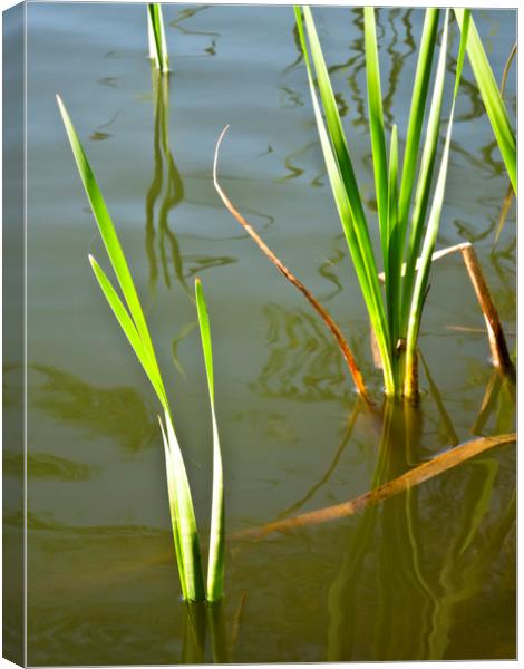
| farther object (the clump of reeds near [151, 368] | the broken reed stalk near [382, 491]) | broken reed stalk |
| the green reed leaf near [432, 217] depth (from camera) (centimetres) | 153.3 |
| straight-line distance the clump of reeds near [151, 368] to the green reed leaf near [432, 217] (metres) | 0.406 |
